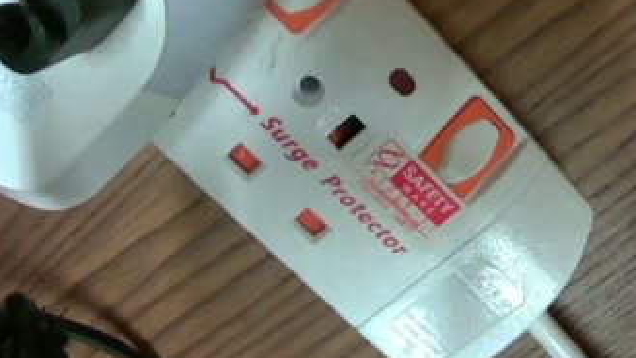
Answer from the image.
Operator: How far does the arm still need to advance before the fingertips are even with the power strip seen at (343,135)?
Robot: It's 2.2 in.
